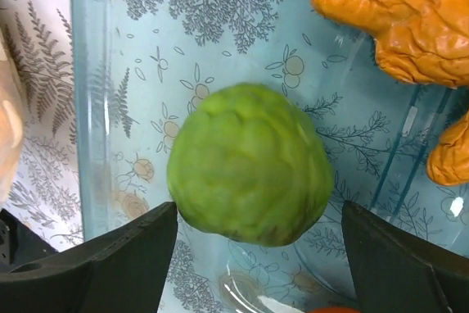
The depth of the green fruit is 13.1 centimetres.
To grasp the green fruit, the gripper must open about 7.7 centimetres.
